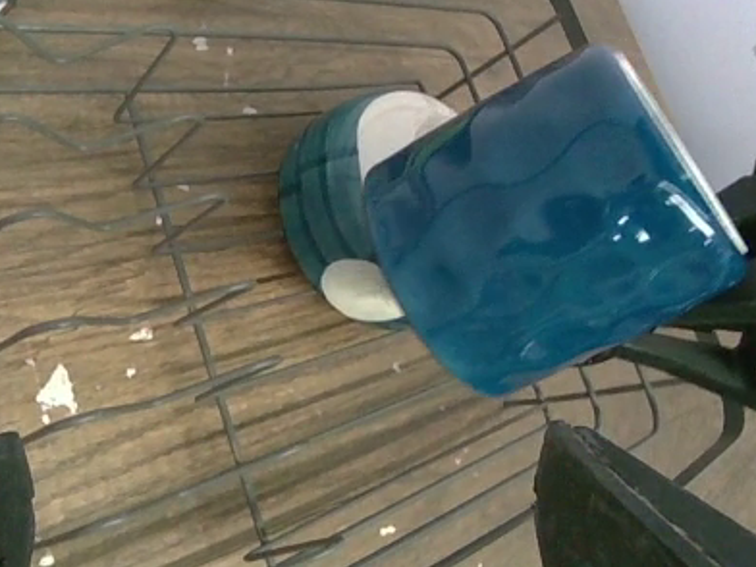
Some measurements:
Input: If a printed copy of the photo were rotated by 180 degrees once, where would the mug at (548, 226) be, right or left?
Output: Left.
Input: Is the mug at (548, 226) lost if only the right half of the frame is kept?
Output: No.
